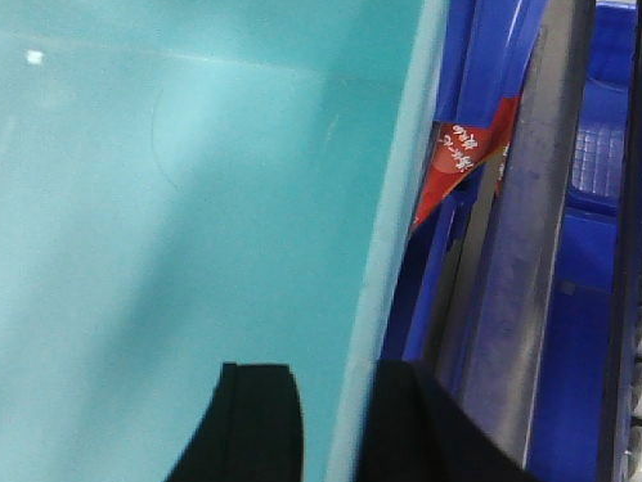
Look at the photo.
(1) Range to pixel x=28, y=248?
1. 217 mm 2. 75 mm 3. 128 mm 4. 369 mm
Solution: 1
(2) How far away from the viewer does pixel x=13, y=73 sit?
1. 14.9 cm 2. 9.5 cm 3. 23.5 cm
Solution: 3
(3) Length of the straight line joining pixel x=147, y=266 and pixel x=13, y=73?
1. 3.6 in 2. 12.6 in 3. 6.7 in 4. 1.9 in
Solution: 1
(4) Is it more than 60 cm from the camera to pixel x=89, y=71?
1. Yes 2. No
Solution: 2
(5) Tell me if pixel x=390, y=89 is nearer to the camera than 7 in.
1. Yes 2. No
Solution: 2
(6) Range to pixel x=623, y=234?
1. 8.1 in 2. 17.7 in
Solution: 2
